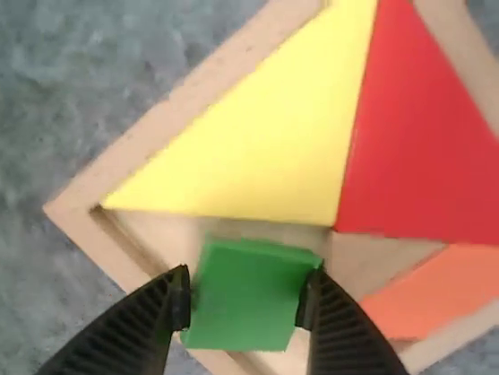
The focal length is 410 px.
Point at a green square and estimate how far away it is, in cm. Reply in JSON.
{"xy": [244, 300], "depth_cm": 12.9}
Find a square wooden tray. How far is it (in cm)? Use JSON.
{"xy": [184, 108], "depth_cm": 11.6}
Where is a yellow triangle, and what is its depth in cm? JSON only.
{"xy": [276, 152], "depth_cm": 11.8}
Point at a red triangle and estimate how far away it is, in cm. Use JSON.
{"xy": [409, 152], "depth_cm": 11.5}
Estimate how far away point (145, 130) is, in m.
0.12
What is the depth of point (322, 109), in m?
0.11
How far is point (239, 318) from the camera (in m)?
0.13
